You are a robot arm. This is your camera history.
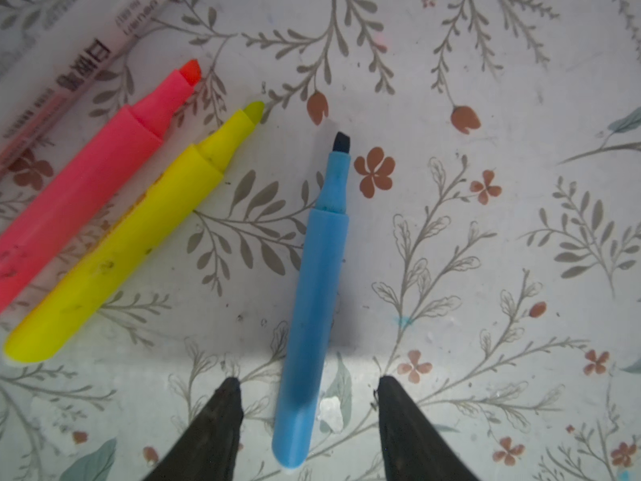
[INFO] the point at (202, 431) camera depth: 6.8 centimeters
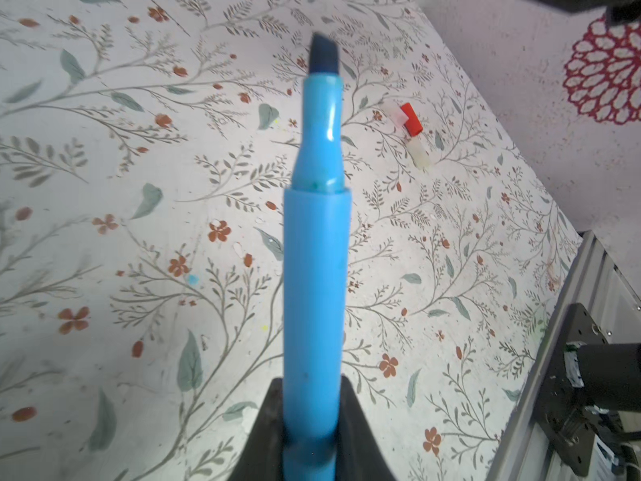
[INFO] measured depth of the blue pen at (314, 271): 5.8 centimeters
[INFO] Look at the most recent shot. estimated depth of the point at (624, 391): 28.2 centimeters
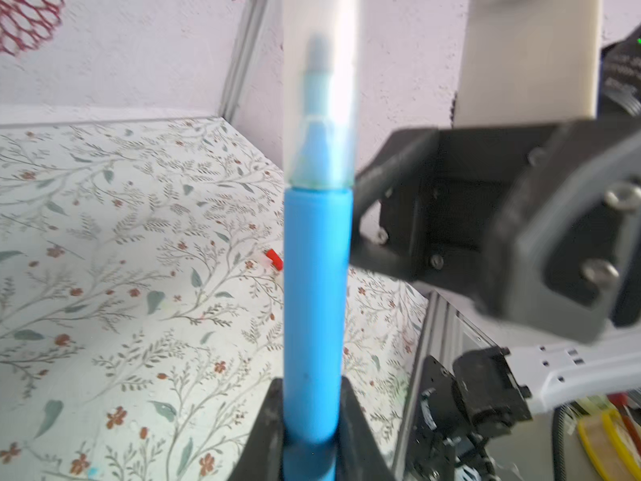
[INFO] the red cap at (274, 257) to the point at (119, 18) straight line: 47.5 centimeters
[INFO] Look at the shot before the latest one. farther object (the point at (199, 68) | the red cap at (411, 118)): the red cap at (411, 118)
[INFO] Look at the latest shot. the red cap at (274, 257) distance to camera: 47.3 centimeters
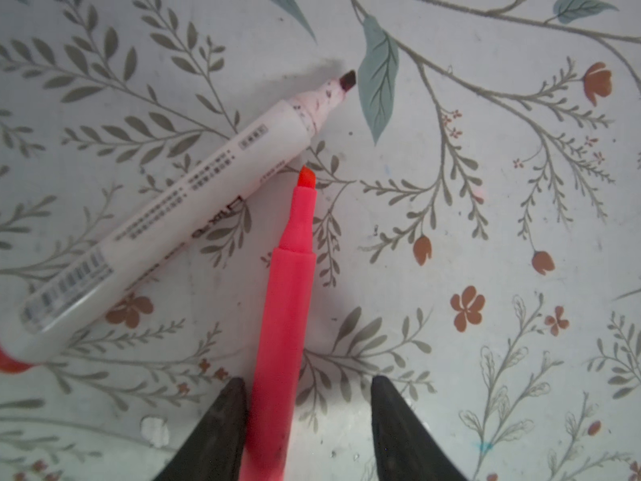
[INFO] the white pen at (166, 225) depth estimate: 7.4 centimeters
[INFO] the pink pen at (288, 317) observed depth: 8.6 centimeters
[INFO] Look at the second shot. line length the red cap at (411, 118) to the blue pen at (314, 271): 34.4 centimeters
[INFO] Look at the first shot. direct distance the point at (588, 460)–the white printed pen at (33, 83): 26.3 centimeters
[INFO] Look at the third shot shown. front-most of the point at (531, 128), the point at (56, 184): the point at (531, 128)
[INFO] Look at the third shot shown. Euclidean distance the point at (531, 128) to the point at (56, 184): 52.8 centimeters
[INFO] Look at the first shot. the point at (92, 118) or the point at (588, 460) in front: the point at (92, 118)
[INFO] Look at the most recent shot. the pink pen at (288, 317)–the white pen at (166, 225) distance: 4.4 centimeters
